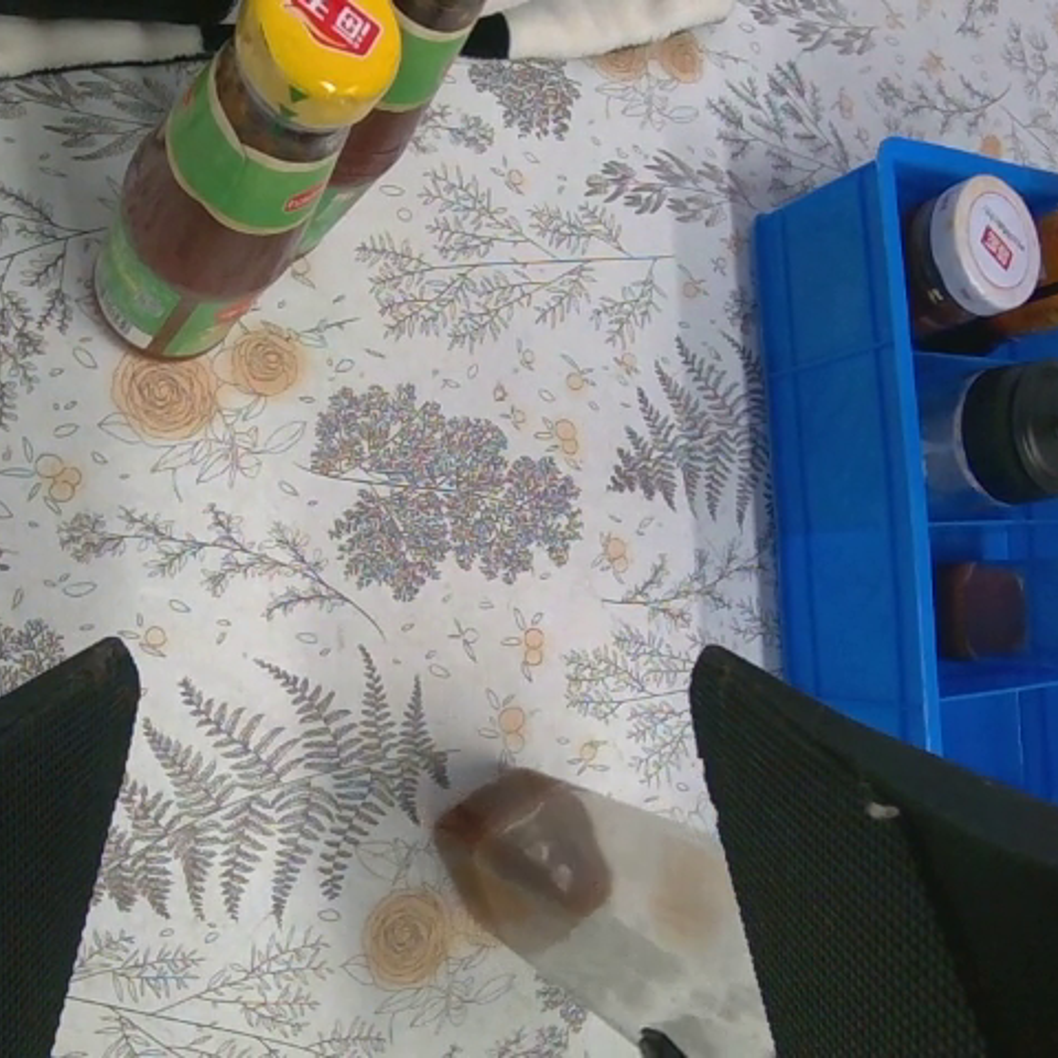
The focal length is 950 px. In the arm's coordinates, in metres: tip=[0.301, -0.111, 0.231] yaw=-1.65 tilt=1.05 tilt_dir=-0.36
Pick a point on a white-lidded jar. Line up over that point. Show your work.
White-lidded jar: pixel (973, 247)
Where the gripper would land: (156, 650)
Offset right in the image: about 0.322 m
Offset up in the image: about 0.175 m
Image right, in the arm's axes = (cos(yaw), sin(yaw)) = (cos(-1.65), sin(-1.65)) = (-0.079, -0.997)
Image up, in the arm's axes = (-sin(yaw), cos(yaw)) = (0.997, -0.079)
Move = offset right * image right + offset up * image up = 0.322 * (-0.079, -0.997) + 0.175 * (0.997, -0.079) = (0.149, -0.335) m
Goal = tip + move = (0.301, -0.111) + (0.149, -0.335) = (0.450, -0.446) m
Distance to move = sqrt(0.149^2 + (-0.335)^2) = 0.367 m
Lined up before moving (within 0.02 m)? 0.367 >= 0.02, so no
